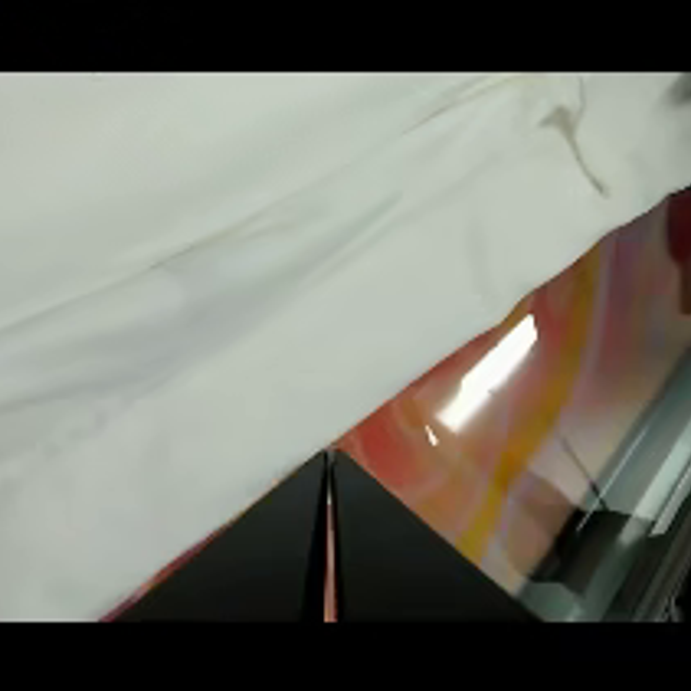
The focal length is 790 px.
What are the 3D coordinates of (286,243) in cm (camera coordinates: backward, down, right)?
(-32.1, -4.1, -2.4)

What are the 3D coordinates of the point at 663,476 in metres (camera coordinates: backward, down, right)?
(-0.705, 0.117, 0.283)

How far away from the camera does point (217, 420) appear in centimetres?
30.2

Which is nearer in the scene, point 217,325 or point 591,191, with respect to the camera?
point 217,325

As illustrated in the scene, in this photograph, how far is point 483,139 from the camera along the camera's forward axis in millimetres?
421

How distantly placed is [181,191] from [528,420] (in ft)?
1.141

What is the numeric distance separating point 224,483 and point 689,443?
0.577 metres

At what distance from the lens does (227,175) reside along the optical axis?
29.6cm

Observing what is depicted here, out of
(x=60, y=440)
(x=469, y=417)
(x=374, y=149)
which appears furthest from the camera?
(x=469, y=417)

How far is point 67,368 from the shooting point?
251 mm

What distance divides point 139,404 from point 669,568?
589 millimetres

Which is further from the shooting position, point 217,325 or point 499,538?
point 499,538

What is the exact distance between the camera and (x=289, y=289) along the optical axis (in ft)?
1.068

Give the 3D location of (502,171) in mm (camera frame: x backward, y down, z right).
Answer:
(-441, -97, 87)

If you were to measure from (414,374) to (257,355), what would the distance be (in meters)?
0.106

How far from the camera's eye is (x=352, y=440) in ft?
1.366

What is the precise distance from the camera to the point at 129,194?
26.6 centimetres

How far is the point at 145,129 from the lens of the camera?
0.268m

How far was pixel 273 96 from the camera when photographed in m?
0.309

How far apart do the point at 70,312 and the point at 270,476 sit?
4.54 inches

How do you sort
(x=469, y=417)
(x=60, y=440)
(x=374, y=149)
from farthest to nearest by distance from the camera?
1. (x=469, y=417)
2. (x=374, y=149)
3. (x=60, y=440)

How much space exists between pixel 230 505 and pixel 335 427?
6.6cm

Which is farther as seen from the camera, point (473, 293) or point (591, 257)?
point (591, 257)
